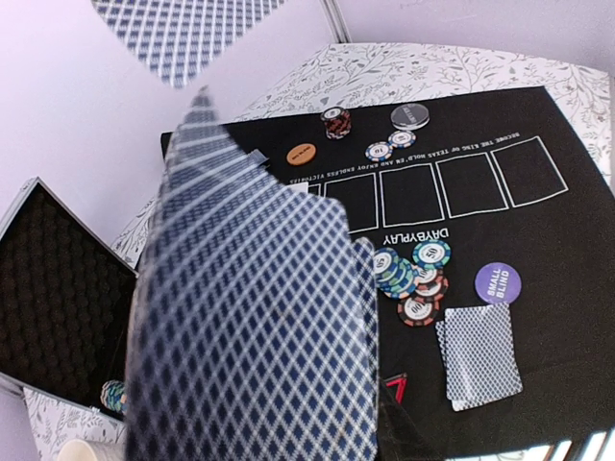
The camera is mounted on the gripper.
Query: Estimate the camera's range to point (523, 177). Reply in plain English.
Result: Looks like 12.8 inches.
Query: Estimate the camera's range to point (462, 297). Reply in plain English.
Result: Looks like 11.0 inches.
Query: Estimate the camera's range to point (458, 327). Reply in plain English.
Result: Looks like 10.3 inches.
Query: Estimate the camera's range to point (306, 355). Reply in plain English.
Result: Looks like 2.6 inches.
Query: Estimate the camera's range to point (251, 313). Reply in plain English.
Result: Looks like 2.6 inches.
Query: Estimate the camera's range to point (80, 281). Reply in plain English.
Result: Looks like 13.1 inches.
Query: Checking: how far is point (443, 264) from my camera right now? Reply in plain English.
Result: The camera is 12.0 inches from point (443, 264).
